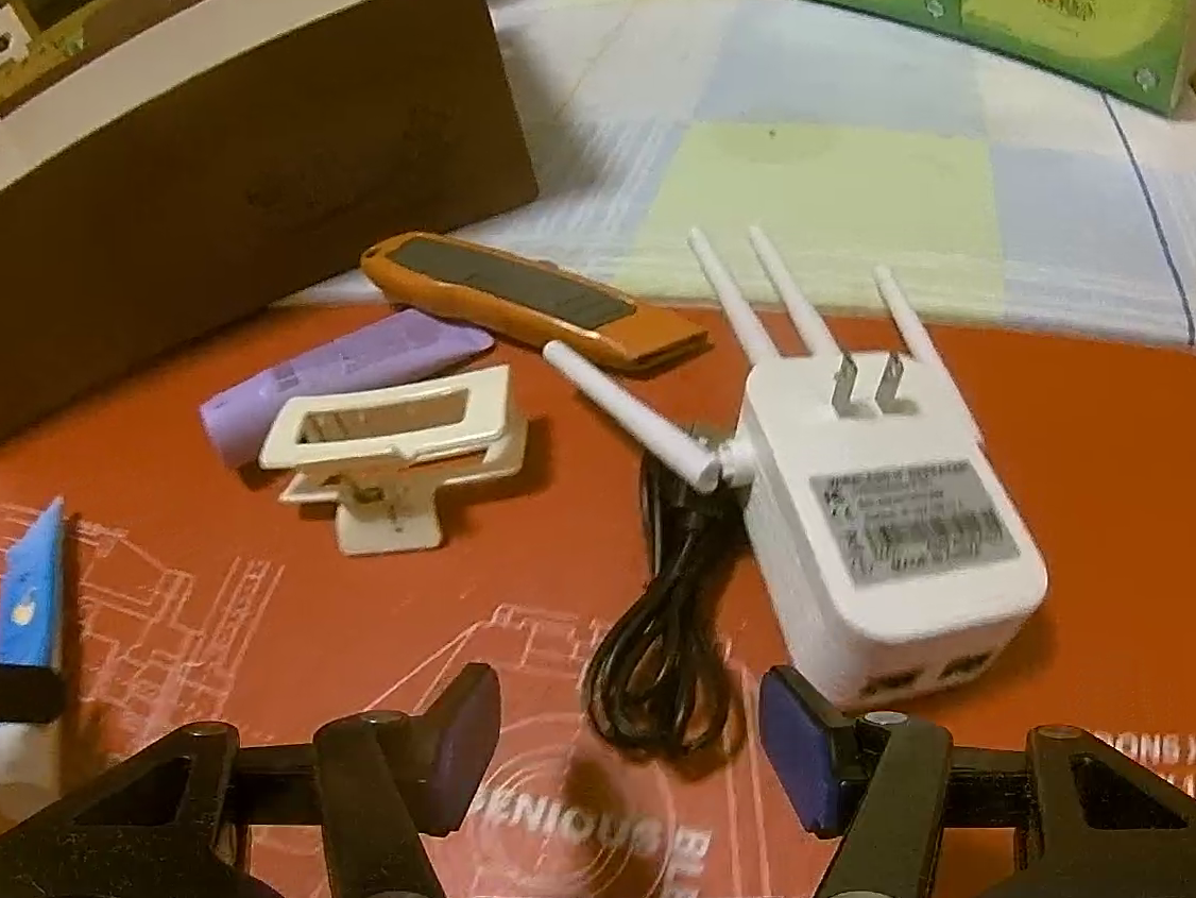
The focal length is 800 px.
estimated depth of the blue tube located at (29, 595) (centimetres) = 23.7
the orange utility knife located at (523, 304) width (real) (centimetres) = 3.3
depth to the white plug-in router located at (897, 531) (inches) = 6.8
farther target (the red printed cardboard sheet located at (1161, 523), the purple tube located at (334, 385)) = purple tube
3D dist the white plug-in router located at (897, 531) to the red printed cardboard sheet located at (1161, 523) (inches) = 4.1
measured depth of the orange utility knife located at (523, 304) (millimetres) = 277
